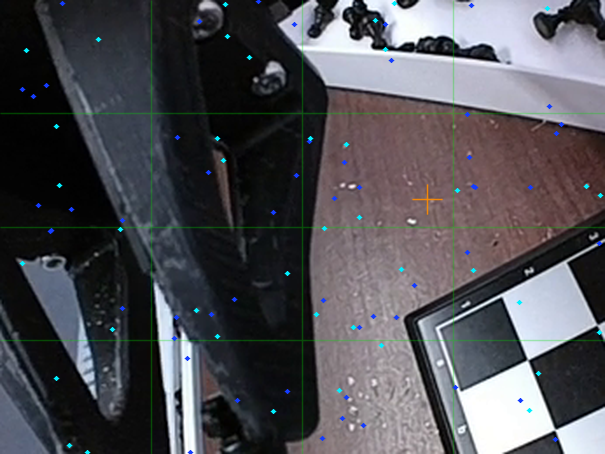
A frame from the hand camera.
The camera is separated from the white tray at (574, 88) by 0.24 metres.
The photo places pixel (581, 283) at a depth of 0.22 metres.
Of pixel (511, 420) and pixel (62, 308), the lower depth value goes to pixel (511, 420).
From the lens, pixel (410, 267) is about 0.30 metres away.
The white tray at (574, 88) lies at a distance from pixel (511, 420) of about 0.15 metres.
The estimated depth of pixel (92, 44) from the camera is 0.07 metres.
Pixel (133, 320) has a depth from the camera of 0.11 metres.
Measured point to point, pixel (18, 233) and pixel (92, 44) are 0.04 metres apart.
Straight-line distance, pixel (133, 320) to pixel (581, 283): 0.18 metres.
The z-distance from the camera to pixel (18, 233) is 0.10 metres.
